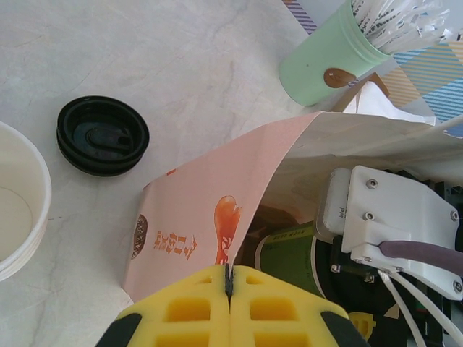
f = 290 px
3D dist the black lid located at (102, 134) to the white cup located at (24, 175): 137 millimetres
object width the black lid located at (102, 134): 88 millimetres
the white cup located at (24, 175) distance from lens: 178 millimetres
